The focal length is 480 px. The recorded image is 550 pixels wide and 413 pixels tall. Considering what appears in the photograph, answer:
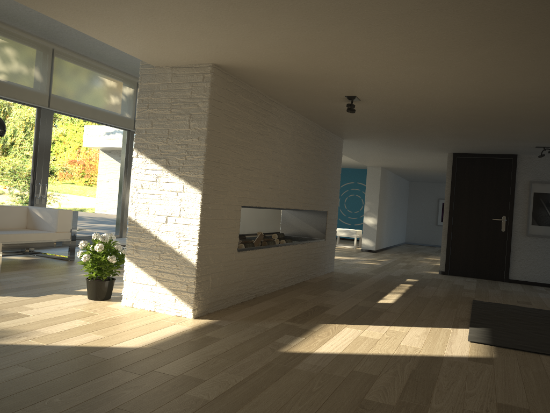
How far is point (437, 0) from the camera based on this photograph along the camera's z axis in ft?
7.54

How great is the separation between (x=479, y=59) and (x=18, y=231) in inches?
205

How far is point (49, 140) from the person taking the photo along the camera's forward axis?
281 inches

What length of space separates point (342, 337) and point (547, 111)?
113 inches

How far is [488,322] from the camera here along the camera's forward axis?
424 centimetres

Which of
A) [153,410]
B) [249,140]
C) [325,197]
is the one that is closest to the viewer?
[153,410]

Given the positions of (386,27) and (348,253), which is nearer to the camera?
(386,27)

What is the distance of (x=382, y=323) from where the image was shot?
3.95m

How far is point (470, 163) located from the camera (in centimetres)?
755

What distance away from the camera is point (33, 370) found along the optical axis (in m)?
2.37

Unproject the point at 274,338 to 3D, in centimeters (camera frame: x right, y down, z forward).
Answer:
(-1, 95, 326)

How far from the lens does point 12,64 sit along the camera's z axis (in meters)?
6.48

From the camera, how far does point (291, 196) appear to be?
529 cm

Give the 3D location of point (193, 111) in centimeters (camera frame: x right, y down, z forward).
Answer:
(-63, -69, 369)

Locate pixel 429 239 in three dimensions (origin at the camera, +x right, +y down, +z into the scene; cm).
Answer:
(476, 120, 1462)

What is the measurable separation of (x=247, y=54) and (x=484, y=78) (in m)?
1.74

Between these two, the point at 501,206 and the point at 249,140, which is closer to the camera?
the point at 249,140

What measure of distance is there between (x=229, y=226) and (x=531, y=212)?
207 inches

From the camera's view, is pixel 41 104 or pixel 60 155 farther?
pixel 60 155

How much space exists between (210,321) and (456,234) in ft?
17.2

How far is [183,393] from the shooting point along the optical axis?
224 cm

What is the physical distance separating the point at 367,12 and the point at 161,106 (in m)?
1.93

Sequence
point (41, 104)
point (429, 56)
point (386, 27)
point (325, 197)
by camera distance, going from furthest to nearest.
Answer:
point (41, 104) → point (325, 197) → point (429, 56) → point (386, 27)
